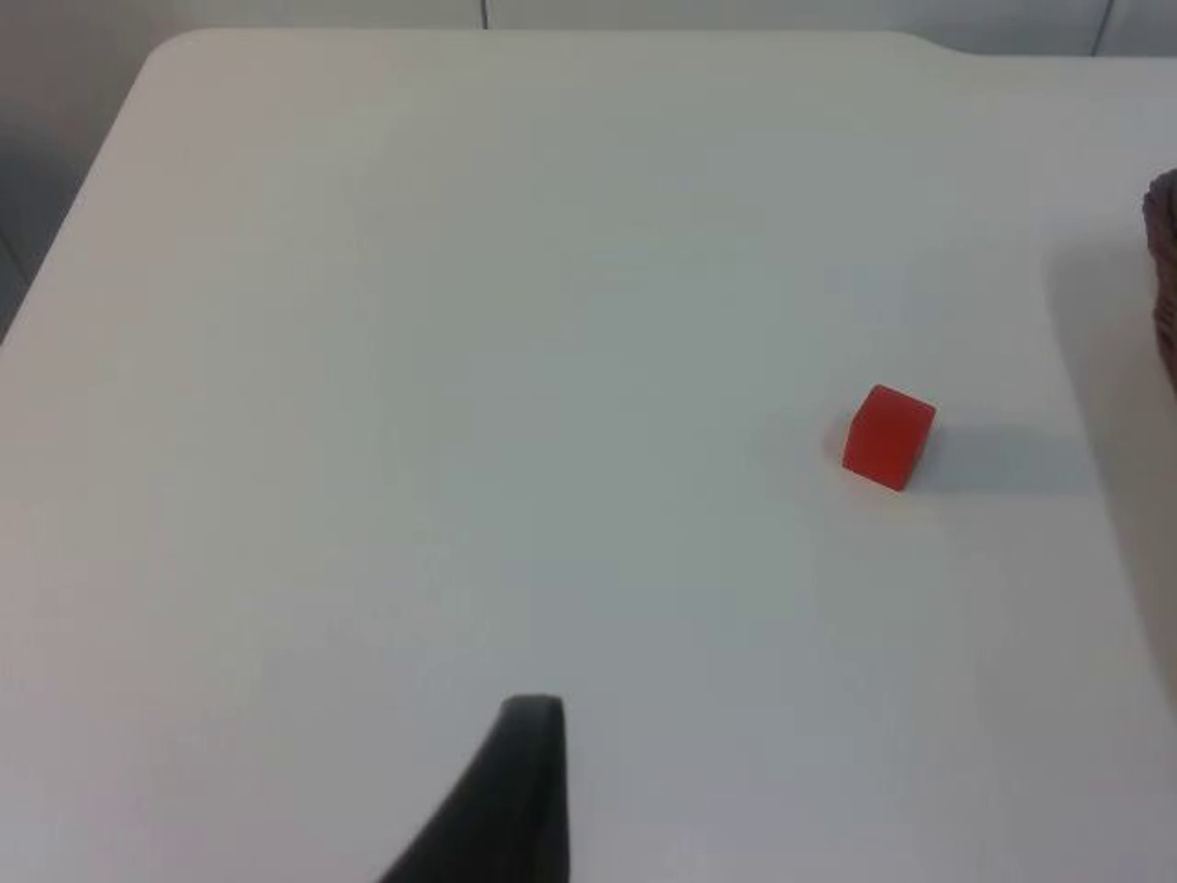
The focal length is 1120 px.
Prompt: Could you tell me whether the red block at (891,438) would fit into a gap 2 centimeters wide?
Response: No

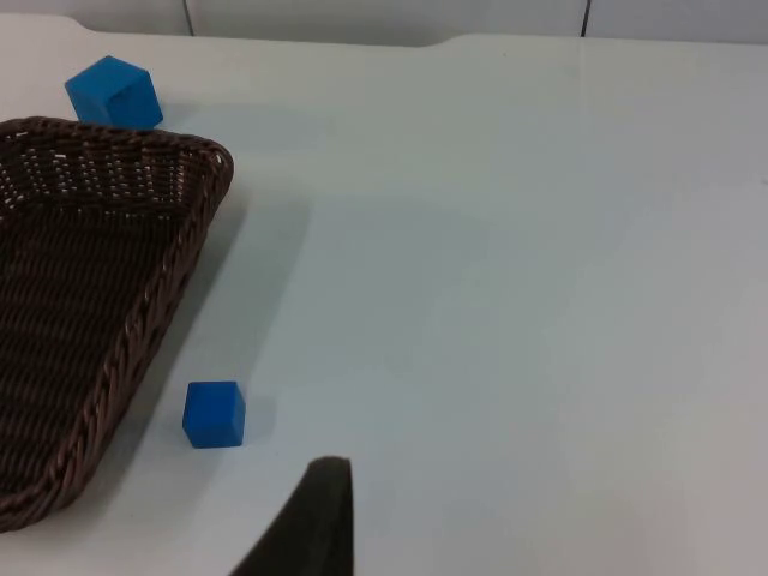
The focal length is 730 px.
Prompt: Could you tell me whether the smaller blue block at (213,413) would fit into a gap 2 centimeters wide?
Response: No

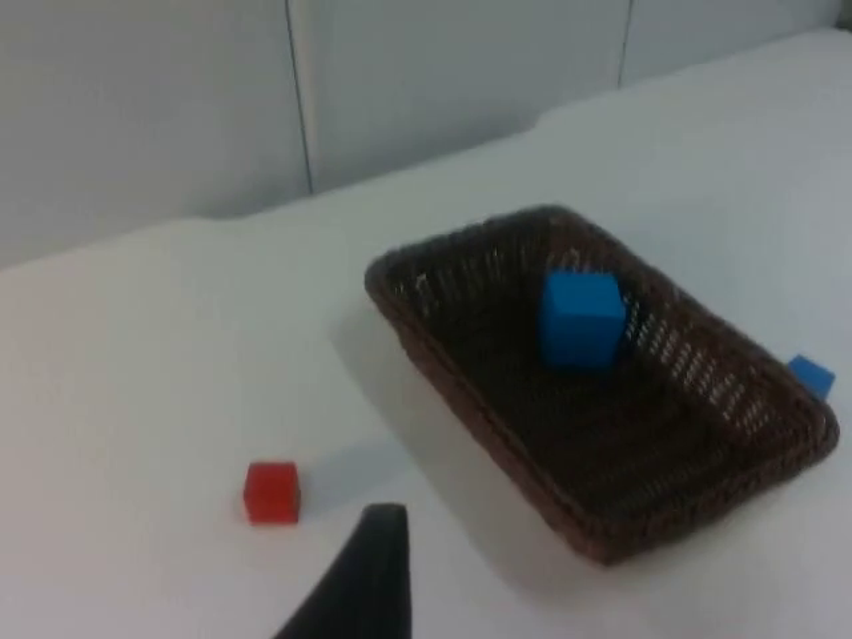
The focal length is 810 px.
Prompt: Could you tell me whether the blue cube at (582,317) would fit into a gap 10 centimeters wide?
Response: Yes

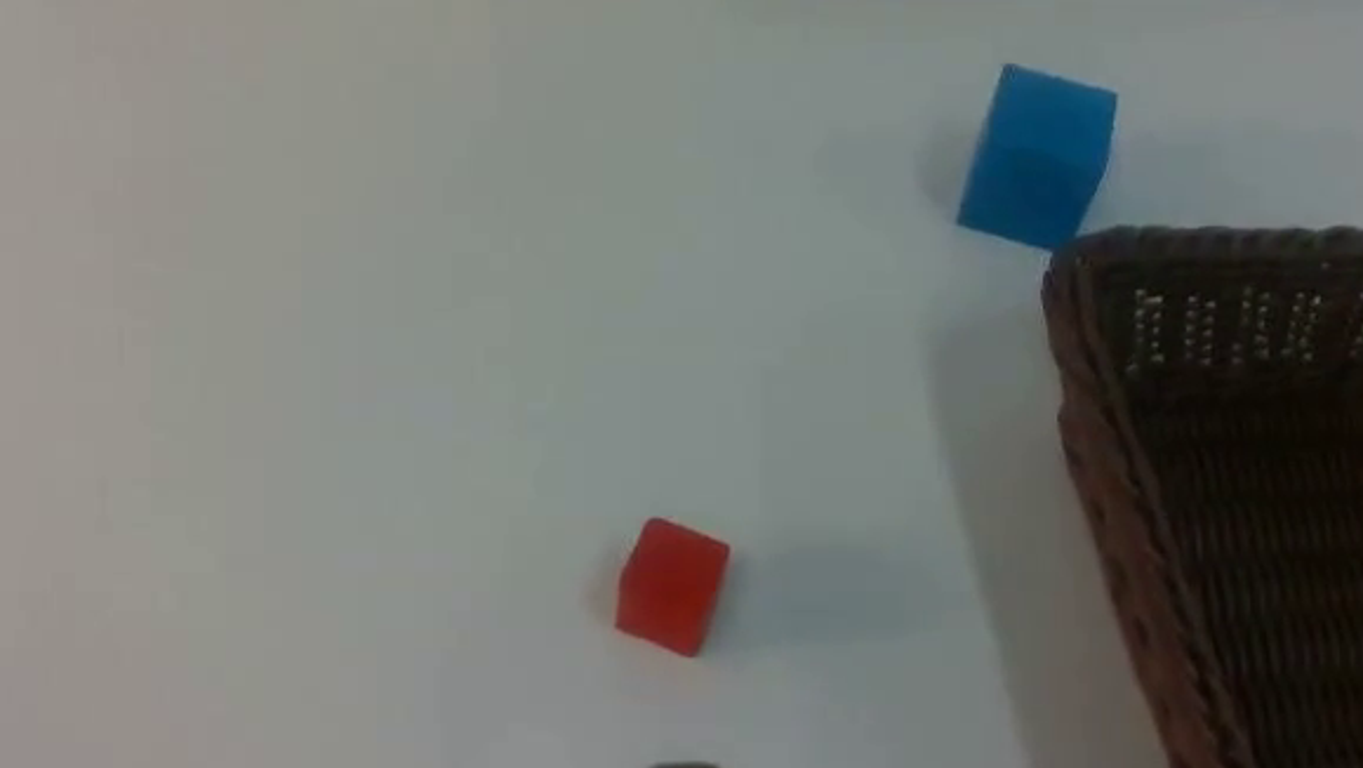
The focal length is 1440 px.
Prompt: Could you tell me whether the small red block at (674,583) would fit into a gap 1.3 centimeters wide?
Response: No

